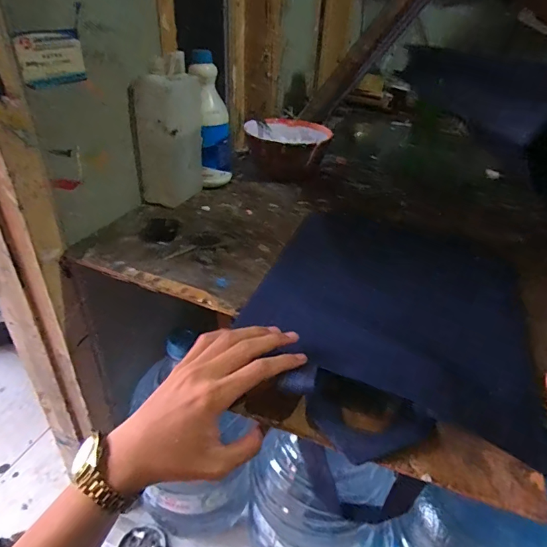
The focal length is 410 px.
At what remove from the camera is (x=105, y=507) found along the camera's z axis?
31.1 centimetres

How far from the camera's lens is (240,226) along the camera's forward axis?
64.5 centimetres

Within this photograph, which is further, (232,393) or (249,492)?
(249,492)

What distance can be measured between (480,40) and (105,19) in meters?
1.59

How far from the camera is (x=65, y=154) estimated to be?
1.671 ft

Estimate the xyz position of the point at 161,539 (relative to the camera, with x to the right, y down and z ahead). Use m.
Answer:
(-0.230, 0.550, 0.841)

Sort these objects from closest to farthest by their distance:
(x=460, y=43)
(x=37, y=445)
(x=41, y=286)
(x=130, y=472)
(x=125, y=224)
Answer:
(x=130, y=472) < (x=41, y=286) < (x=125, y=224) < (x=37, y=445) < (x=460, y=43)

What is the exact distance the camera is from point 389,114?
1.42m

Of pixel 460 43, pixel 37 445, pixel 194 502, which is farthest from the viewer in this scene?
pixel 460 43

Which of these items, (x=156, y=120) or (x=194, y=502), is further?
(x=194, y=502)

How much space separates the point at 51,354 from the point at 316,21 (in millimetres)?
1194

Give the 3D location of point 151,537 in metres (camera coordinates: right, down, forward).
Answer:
(-0.251, 0.546, 0.842)

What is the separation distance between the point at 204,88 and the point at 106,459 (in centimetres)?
55.2

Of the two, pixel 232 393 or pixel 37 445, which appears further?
pixel 37 445

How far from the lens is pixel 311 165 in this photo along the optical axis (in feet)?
2.52

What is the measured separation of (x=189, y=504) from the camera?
74.5 centimetres

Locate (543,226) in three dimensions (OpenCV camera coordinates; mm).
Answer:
(679, -117, 1023)

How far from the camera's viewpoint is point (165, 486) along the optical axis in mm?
735

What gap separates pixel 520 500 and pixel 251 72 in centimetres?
105.7

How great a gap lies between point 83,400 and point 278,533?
1.312 ft

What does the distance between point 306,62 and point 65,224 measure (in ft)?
3.38

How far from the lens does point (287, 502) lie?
0.67m

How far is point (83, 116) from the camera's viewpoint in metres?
0.52
